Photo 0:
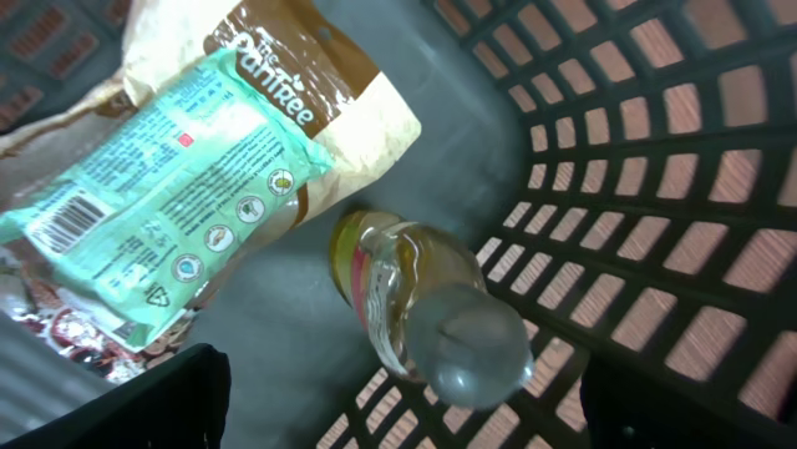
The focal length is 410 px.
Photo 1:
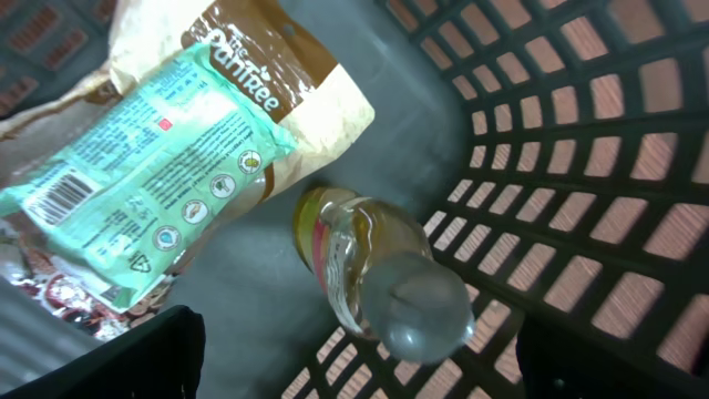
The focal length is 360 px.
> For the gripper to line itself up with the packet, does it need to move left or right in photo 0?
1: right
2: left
2
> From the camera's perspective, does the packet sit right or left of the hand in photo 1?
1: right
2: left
2
